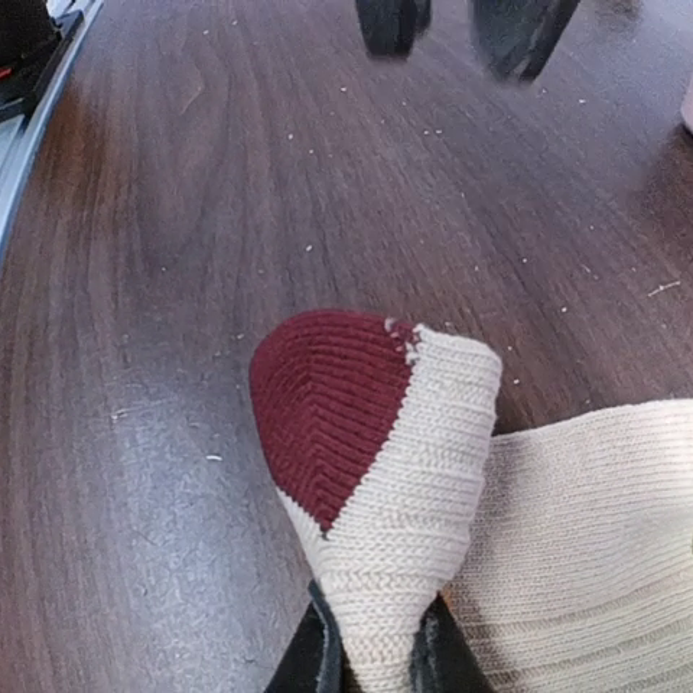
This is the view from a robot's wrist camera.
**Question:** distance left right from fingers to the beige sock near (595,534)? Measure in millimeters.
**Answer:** 53 millimeters right.

